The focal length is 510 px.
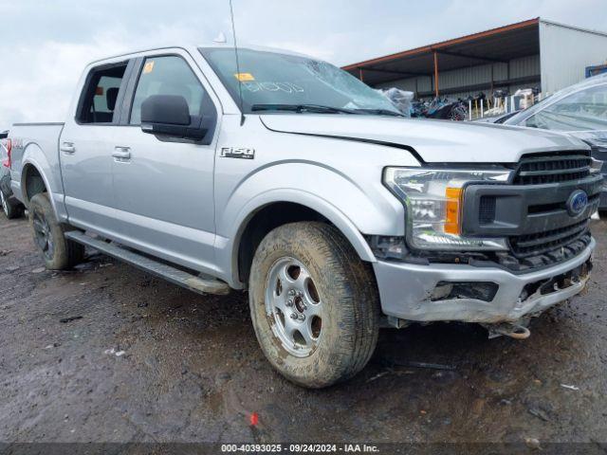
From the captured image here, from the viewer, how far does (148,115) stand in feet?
9.37

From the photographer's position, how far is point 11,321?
3.92 metres

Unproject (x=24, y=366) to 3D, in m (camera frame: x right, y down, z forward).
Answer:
(-1.71, 0.85, 3.14)

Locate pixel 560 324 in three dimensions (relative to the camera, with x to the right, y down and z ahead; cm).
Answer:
(163, 62, 325)

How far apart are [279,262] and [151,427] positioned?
3.27ft

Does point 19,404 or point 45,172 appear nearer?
point 19,404

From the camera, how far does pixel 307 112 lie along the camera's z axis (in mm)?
2986

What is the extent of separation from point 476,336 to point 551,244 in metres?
0.93

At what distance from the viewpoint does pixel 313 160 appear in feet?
7.93

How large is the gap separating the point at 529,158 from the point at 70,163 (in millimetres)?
3614

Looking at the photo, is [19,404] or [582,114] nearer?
[19,404]

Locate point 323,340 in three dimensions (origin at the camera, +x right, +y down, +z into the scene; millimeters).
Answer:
(97, 540, 2438)

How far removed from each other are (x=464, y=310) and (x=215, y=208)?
4.80 ft

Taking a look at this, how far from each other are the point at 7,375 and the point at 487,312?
2731 millimetres

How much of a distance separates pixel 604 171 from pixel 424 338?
156 inches

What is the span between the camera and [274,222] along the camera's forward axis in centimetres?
296

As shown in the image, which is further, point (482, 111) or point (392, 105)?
point (482, 111)

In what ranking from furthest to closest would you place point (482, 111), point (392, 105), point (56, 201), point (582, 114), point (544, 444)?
point (482, 111) > point (582, 114) > point (56, 201) > point (392, 105) > point (544, 444)

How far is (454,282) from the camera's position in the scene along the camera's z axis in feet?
7.04

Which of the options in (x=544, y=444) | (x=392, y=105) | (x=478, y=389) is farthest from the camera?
(x=392, y=105)

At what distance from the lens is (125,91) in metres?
3.89

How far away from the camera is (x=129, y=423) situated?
2.46 metres

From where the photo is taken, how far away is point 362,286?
7.68ft
